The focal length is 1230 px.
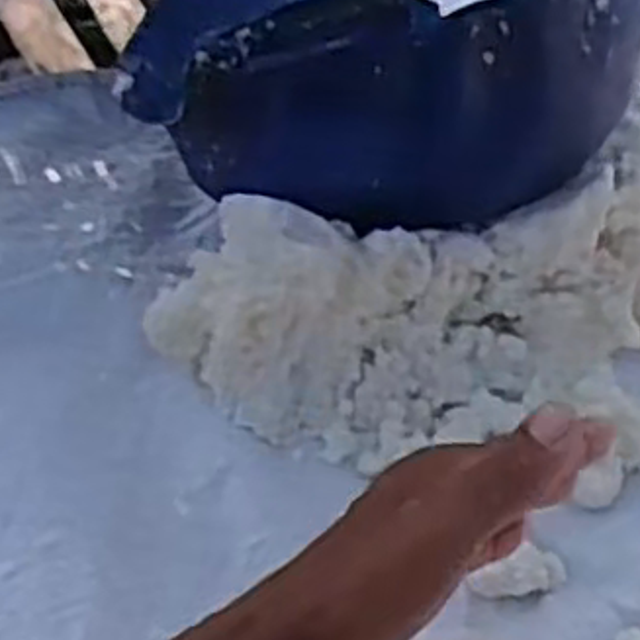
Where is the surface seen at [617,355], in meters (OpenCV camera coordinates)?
(0.164, 0.019, 0.673)

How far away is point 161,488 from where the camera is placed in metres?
0.61

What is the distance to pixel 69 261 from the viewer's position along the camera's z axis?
27.02 inches

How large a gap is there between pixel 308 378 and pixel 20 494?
0.16m

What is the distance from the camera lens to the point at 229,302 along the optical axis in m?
0.62

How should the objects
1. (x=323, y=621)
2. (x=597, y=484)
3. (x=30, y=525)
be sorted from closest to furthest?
(x=323, y=621) < (x=30, y=525) < (x=597, y=484)

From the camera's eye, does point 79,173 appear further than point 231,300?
Yes

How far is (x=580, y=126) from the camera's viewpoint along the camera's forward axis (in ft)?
2.00

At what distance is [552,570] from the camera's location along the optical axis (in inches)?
23.70

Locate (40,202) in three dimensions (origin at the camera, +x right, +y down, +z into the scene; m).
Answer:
(-0.160, -0.067, 0.714)

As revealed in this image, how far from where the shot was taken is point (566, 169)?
2.060ft

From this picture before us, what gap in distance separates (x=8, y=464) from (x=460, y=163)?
0.866 feet

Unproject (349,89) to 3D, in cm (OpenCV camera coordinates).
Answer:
(1.5, -11.6, 62.5)

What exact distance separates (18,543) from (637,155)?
37.4cm

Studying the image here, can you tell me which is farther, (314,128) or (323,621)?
(314,128)

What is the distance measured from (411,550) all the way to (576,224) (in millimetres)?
304

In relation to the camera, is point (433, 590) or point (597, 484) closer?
point (433, 590)

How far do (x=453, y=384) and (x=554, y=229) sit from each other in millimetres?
99

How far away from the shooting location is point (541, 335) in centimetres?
66.5

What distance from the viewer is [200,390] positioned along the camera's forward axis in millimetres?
653

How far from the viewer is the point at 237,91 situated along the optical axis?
67.5 cm

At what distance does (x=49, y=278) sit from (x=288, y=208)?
0.475 ft

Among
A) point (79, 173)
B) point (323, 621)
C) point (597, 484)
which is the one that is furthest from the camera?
point (79, 173)
